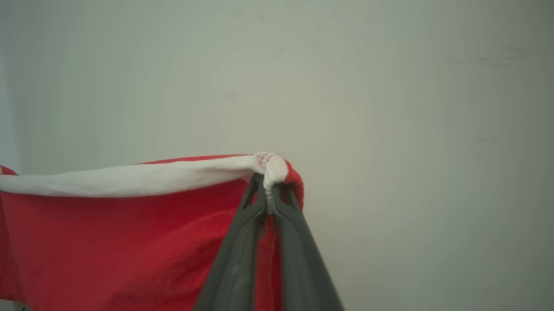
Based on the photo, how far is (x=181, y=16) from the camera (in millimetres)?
428

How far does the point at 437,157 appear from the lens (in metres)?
0.375

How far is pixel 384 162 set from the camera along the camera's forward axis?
396 mm

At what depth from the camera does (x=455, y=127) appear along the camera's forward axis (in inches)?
14.32

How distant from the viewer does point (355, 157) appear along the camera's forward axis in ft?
1.332

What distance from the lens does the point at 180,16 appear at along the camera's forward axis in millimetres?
428

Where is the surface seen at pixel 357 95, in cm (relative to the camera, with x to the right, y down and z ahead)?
(15.0, -14.3, 39.7)

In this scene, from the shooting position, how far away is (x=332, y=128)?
410 mm

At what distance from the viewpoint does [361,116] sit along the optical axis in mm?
394

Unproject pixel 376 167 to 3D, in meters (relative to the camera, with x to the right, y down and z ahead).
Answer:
(0.187, -0.008, 0.400)

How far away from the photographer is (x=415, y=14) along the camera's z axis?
358mm

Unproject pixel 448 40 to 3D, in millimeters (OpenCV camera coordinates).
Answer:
(305, -235, 363)
